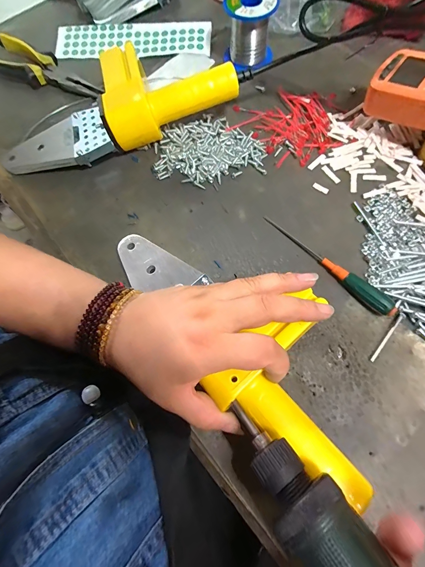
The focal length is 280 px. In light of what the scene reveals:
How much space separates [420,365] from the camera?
0.25 meters

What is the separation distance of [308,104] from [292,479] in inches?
15.44

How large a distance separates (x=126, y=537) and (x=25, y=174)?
36.6cm

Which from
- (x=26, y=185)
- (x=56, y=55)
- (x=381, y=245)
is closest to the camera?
(x=381, y=245)

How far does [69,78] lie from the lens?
1.203 ft

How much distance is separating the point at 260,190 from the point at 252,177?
0.02 meters

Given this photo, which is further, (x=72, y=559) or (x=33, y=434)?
(x=33, y=434)

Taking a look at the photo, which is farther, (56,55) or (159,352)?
(56,55)

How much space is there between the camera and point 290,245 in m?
0.29

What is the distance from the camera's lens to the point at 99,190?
0.32 metres

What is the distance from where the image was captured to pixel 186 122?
1.133 ft

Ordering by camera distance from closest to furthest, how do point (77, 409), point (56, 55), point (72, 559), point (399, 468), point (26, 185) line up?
point (72, 559) → point (77, 409) → point (399, 468) → point (26, 185) → point (56, 55)

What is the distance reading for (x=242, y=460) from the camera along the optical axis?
22.6cm

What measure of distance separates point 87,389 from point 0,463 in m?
0.06

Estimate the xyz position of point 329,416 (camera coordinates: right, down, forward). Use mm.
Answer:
(97, 111, 235)

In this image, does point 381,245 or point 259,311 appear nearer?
point 259,311

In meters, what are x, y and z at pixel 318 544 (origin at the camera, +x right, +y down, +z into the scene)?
(0.052, 0.127, 0.138)

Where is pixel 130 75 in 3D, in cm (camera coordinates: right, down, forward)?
(-8.7, -22.2, 30.3)

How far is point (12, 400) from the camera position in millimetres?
176

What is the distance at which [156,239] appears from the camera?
11.88 inches

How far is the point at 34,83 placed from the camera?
0.38 m

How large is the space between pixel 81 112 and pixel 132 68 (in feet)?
0.26

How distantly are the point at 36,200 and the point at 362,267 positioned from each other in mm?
360
